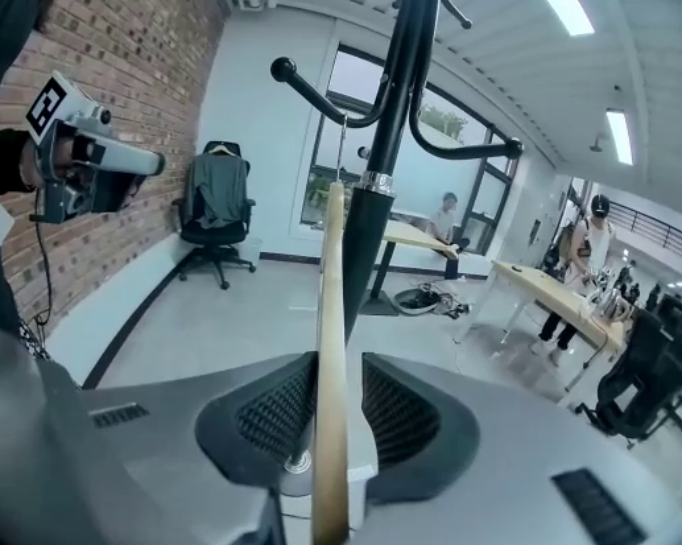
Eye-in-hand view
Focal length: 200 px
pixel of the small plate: Not in frame.
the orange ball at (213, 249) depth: No orange ball in view.
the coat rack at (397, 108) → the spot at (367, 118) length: 3.7cm.
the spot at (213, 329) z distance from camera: 114.2cm.
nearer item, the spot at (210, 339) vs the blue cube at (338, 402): Not found.
